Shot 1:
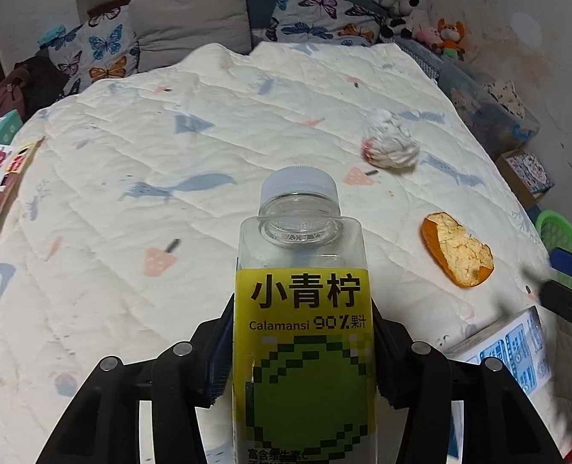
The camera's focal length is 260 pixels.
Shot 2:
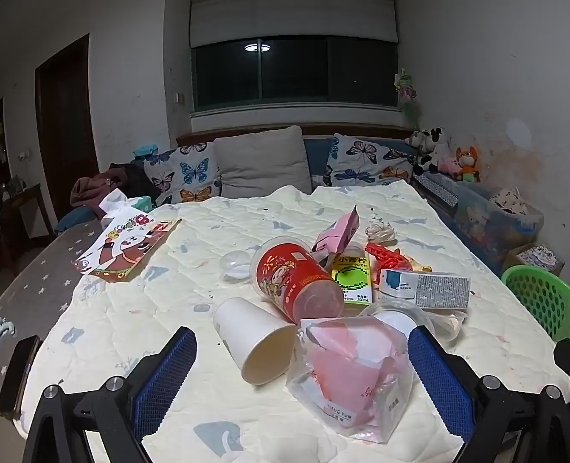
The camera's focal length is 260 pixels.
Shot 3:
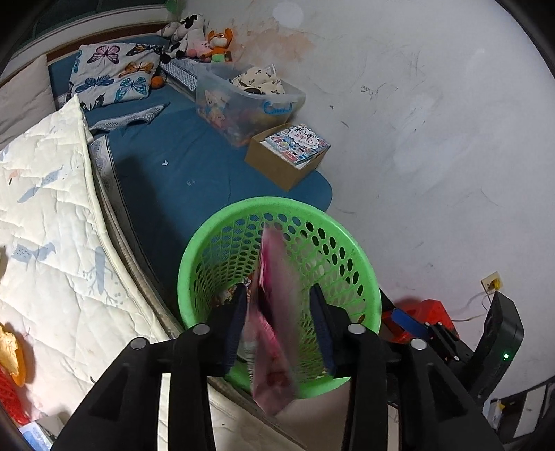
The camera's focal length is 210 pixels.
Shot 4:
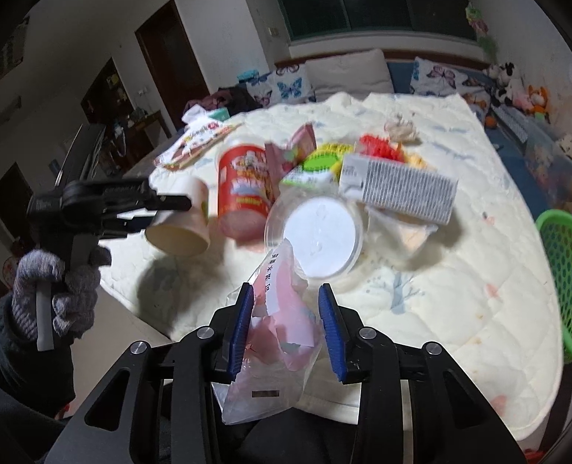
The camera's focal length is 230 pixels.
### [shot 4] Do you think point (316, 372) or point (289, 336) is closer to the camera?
That's point (289, 336).

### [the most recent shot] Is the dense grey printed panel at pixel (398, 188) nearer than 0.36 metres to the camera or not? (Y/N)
Y

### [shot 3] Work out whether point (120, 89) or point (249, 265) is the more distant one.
Point (120, 89) is the more distant one.

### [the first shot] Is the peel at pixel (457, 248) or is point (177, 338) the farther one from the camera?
The peel at pixel (457, 248) is the farther one.

